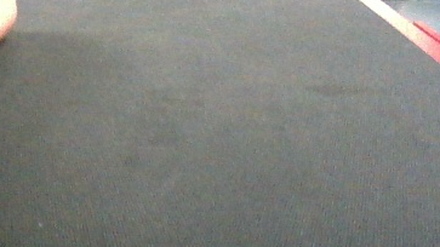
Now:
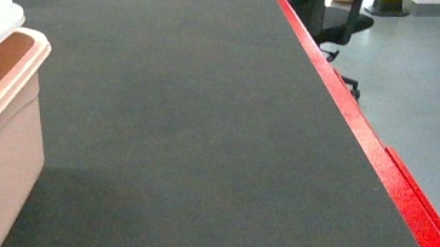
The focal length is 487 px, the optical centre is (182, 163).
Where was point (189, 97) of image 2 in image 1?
out of view
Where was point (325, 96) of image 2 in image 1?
out of view
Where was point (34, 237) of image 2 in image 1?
[0, 78]
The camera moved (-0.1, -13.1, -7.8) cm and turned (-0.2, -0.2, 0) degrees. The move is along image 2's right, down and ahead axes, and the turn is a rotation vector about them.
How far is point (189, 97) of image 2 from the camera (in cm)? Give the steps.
In image 1: out of view, so can't triangulate
Depth ≈ 71.8 cm
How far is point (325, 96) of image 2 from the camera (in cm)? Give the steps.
In image 1: out of view, so can't triangulate
Depth ≈ 72.5 cm
